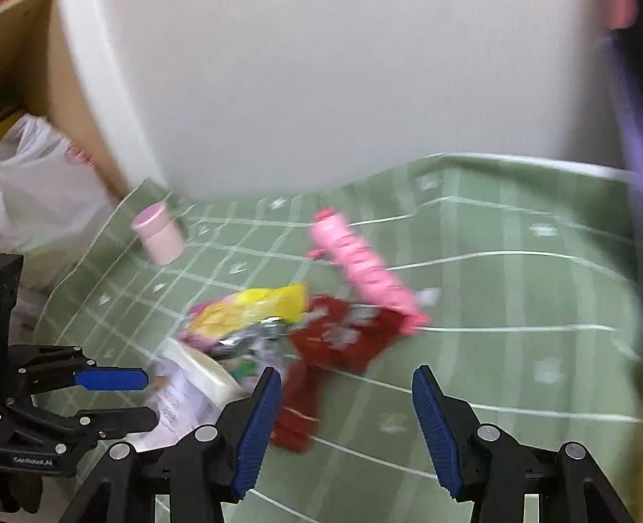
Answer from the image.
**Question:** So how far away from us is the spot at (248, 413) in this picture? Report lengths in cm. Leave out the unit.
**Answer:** 8.4

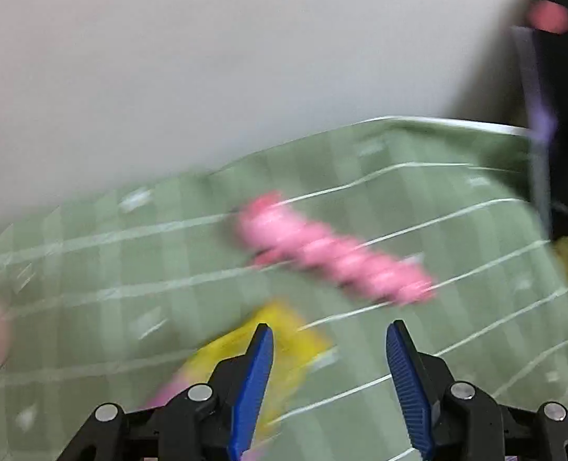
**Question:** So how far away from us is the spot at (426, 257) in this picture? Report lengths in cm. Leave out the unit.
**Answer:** 22.8

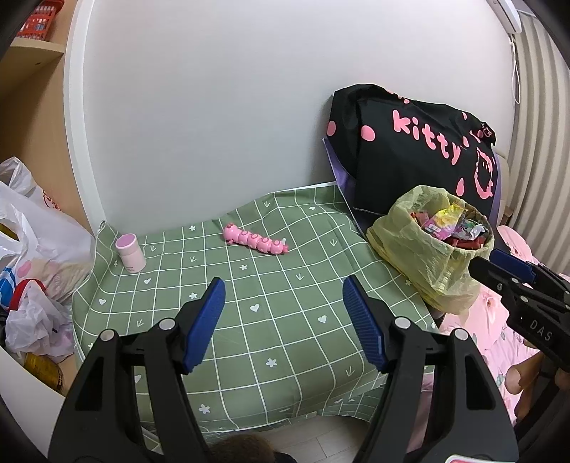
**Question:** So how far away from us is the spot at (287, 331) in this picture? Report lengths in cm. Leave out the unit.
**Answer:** 29.6

